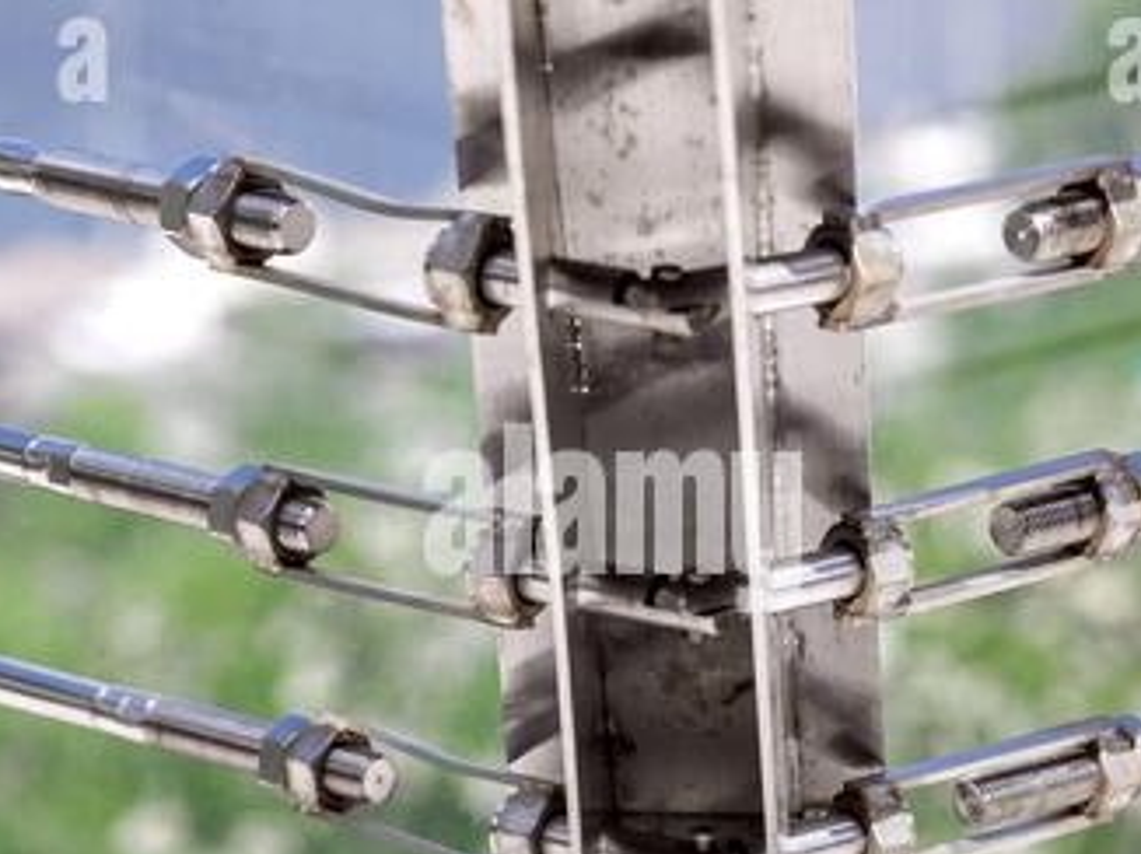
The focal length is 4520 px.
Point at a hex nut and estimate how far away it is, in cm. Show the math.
Location: (467, 271)
Edges: (460, 327), (474, 215)
Size in the image = sqrt((474 - 460)^2 + (327 - 215)^2) = 113 px
Real size ≈ 2.6 cm
Distance from the camera = focal length * real size / size in the image = 4520 * 2.6 / 113 = 104.0 cm
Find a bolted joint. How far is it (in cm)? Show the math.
Location: (232, 215)
Edges: (159, 197), (313, 232)
Size in the image = sqrt((313 - 159)^2 + (232 - 197)^2) = 158 px
Real size ≈ 3.6 cm
Distance from the camera = focal length * real size / size in the image = 4520 * 3.6 / 158 = 103.0 cm
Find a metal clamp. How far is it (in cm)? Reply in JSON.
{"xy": [985, 799], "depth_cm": 105.1}
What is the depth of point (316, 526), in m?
1.072
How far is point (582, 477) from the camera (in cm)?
105.9
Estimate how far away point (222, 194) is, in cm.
103.1
